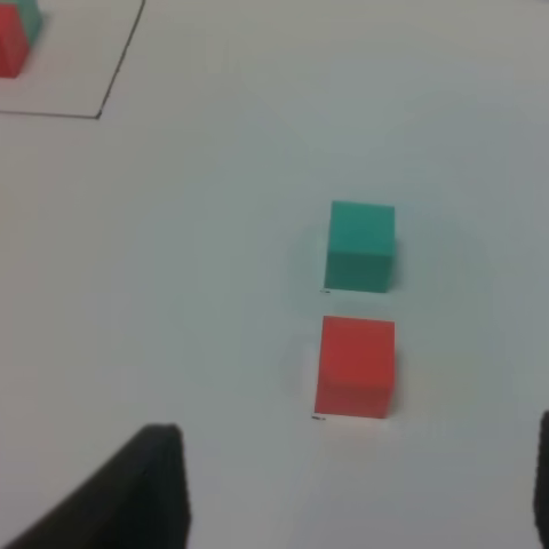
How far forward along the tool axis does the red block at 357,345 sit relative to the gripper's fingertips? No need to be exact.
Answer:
23 cm
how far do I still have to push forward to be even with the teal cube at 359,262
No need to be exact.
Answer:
29 cm
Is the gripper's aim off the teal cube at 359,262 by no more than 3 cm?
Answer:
no
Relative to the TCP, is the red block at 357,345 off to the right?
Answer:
yes
